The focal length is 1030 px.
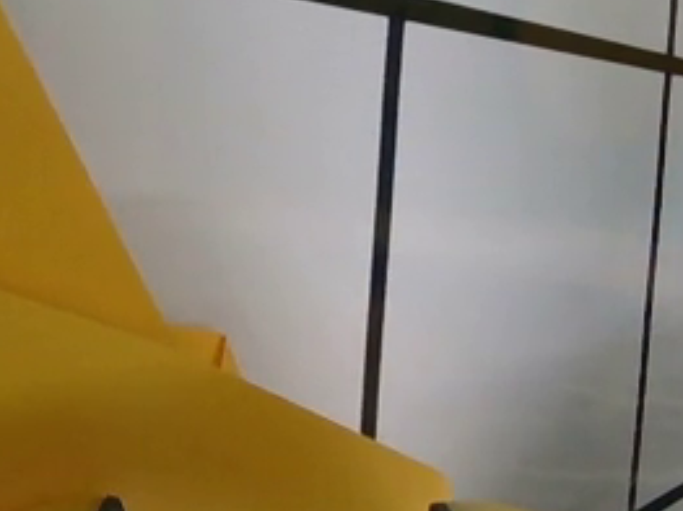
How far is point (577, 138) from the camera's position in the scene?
192mm

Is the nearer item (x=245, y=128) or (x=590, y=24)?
(x=245, y=128)

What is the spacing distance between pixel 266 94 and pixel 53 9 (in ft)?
0.108

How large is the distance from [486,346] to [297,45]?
0.228ft

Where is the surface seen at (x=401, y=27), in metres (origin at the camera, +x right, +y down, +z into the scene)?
(0.008, -0.033, 0.145)

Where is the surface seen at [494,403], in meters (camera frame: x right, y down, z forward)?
(0.026, 0.025, 0.180)

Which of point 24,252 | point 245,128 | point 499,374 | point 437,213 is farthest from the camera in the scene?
point 499,374

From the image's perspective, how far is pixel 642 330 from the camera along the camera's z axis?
22.7 cm

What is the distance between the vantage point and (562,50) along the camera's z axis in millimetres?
184

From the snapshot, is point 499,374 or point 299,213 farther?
point 499,374

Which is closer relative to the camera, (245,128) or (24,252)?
(24,252)

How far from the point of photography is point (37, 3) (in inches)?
3.85

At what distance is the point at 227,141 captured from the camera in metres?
0.121

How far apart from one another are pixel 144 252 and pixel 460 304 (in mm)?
68

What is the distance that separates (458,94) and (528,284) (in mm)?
42

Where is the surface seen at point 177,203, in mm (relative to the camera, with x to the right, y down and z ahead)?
(-19, -6, 116)

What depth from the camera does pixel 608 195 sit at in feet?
0.677

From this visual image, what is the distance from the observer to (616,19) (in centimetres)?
19.9

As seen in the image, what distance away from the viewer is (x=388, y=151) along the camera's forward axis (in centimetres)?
14.7

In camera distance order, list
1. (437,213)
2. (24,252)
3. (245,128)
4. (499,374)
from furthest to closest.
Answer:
(499,374) > (437,213) > (245,128) > (24,252)

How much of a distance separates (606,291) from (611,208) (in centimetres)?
1.7

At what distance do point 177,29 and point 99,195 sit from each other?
0.069ft

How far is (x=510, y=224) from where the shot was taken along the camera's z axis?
17.7 cm
